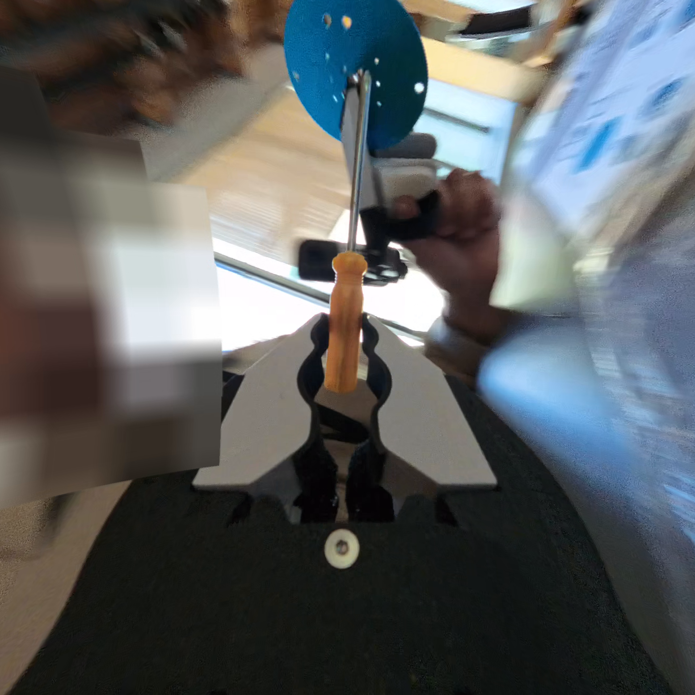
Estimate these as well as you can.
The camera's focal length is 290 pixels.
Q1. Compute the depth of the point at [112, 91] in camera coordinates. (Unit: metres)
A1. About 2.251 m

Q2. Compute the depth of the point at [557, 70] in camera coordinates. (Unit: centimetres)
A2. About 50.7 cm

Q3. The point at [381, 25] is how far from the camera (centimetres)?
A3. About 13.1 cm

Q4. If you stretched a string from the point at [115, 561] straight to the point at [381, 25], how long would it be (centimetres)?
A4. About 20.6 cm

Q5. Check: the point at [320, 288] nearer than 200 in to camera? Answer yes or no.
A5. Yes

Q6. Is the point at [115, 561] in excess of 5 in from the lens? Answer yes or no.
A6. No

